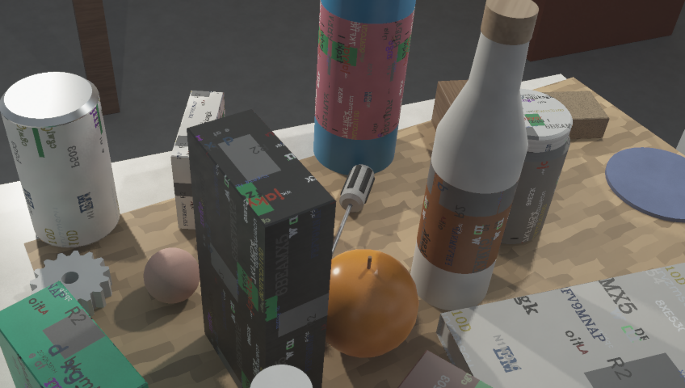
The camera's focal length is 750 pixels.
Question: I'd like the distance from the camera to the ball at (171,275). In cm, please.
Answer: 51.7 cm

Question: For the bottle at (476,165) and the gear at (77,279), whose distance to the camera is larger?
Answer: the gear

Question: i need the depth for the screwdriver at (355,194)
In cm, please.
Answer: 61.4 cm

